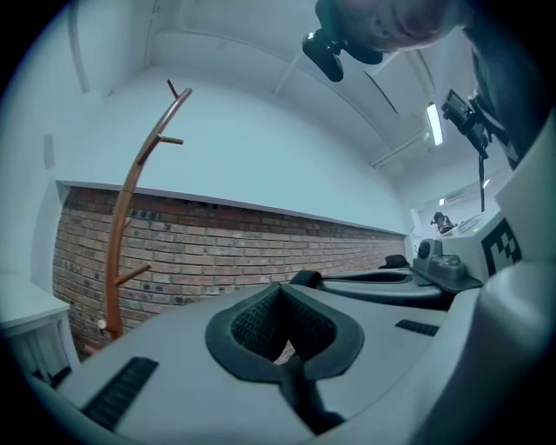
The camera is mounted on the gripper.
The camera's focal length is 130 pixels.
Input: distance from camera to pixel (x=235, y=286)?
Options: 0.74 m | 1.62 m | 0.16 m | 0.34 m
Output: 0.74 m
Input: In this photo, does pixel (x=322, y=182) lie less than 0.9 m from the point the shot was taken from?
Options: No | Yes
Output: No
Input: So which is further, pixel (x=247, y=128) or pixel (x=367, y=213)?
Options: pixel (x=247, y=128) | pixel (x=367, y=213)
Output: pixel (x=367, y=213)
Input: what is distance of pixel (x=184, y=261) to the camera
Options: 3.18 m | 1.10 m | 0.64 m | 1.87 m
Output: 0.64 m
Input: Quick one: depth of pixel (x=393, y=177)?
Options: 2.86 m | 5.56 m | 10.80 m
Output: 2.86 m
Input: Give the 3D distance separating pixel (x=393, y=177) and pixel (x=184, y=261).
Options: 4.57 m | 3.10 m
Output: 4.57 m
